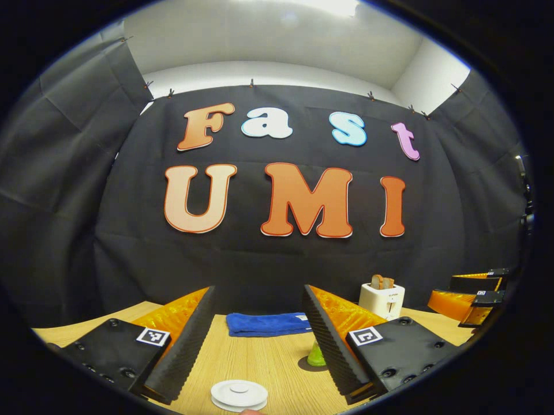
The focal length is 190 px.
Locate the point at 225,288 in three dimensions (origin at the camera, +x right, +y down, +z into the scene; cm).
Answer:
(-18.2, 34.0, 60.2)

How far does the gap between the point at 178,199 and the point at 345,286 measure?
753mm

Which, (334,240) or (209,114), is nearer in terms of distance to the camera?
(334,240)

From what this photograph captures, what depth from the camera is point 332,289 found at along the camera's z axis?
60.2cm

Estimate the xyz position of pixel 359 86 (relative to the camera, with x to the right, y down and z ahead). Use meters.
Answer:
(0.599, -0.948, 0.918)

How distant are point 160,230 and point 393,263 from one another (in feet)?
3.125

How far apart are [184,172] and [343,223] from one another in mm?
668

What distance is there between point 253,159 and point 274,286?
1.829 ft

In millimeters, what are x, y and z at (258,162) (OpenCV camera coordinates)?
(-70, -201, 708)

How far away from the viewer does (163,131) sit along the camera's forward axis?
0.726 m

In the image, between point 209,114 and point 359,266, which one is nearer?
point 359,266

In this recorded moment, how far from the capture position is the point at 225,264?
0.620 metres

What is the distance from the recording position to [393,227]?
25.06 inches

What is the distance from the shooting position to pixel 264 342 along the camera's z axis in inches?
15.76

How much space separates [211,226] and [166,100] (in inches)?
34.84

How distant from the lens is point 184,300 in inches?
4.20

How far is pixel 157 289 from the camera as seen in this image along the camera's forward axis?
569mm

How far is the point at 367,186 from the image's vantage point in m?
0.684

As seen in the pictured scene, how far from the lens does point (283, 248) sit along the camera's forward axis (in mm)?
644

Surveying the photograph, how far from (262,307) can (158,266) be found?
44.9 centimetres
